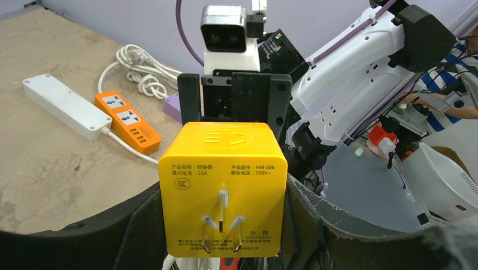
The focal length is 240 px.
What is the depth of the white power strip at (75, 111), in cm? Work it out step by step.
True size ≈ 16.3 cm
Endpoints: (28, 78), (101, 129)
Size in the image = sqrt((101 - 28)^2 + (129 - 78)^2) = 89 px
Depth = focal length * true size / size in the image = 240 * 16.3 / 89 = 44.0 cm
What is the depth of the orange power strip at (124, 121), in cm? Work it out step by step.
True size ≈ 16.4 cm
Endpoints: (98, 94), (154, 152)
Size in the image = sqrt((154 - 98)^2 + (152 - 94)^2) = 81 px
Depth = focal length * true size / size in the image = 240 * 16.4 / 81 = 48.6 cm
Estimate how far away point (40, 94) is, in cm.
42.3
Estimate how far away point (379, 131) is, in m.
0.89
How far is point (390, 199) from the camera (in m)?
0.75
